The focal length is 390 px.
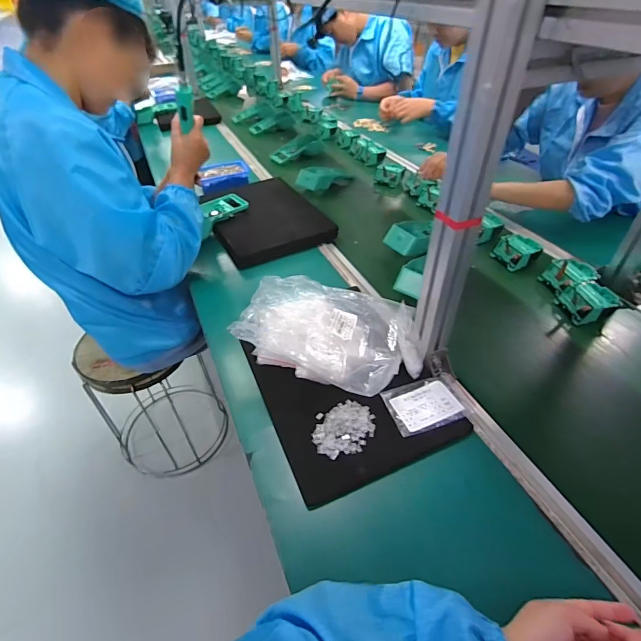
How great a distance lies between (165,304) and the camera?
87.3 centimetres

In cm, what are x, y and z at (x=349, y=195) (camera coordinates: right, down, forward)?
(8.1, -35.0, 109.1)

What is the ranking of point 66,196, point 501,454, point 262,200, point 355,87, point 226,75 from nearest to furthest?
point 501,454 < point 66,196 < point 262,200 < point 355,87 < point 226,75

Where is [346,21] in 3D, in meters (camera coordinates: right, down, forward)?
(0.112, -1.306, 1.694)

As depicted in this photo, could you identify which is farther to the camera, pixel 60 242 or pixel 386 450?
pixel 60 242

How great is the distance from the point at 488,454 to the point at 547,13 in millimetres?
475

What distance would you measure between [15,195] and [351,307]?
595mm

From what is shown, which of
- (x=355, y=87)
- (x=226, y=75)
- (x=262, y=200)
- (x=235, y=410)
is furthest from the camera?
(x=226, y=75)

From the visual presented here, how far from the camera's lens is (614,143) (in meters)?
0.820

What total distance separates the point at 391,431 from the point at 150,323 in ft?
1.959

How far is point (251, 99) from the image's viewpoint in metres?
2.091

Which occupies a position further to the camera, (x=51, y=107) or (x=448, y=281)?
(x=51, y=107)

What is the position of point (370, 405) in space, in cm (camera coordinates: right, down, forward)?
(7.2, 12.3, 56.2)

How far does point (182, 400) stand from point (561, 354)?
1082 mm

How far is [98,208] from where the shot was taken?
0.664 metres

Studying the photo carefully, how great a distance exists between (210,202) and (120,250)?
1.102 ft

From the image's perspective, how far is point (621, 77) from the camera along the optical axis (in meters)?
0.850

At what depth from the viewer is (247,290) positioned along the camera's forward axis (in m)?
0.792

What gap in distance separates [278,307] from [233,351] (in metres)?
0.110

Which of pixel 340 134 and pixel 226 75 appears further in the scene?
pixel 226 75

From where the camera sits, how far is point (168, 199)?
75.6 cm

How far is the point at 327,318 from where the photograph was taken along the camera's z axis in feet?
2.008

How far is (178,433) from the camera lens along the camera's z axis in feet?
4.166
